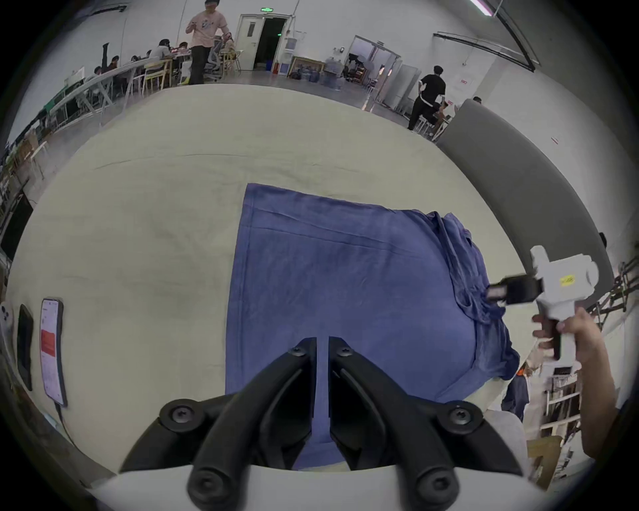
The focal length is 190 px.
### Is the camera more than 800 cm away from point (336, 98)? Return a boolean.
False

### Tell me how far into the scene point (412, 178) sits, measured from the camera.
Approx. 51.8 cm.

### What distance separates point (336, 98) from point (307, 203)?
Approx. 452.1 cm.

